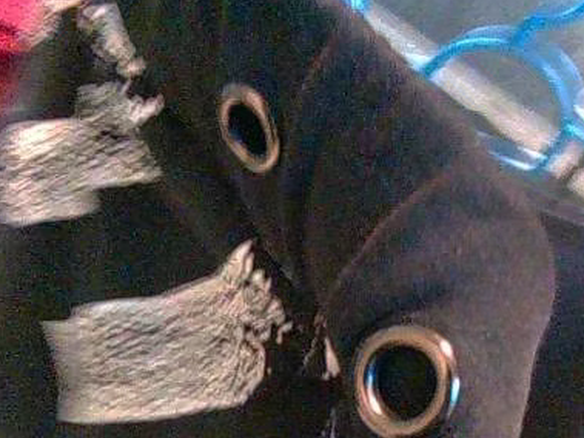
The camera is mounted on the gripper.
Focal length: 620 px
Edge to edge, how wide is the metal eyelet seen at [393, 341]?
1.1 cm
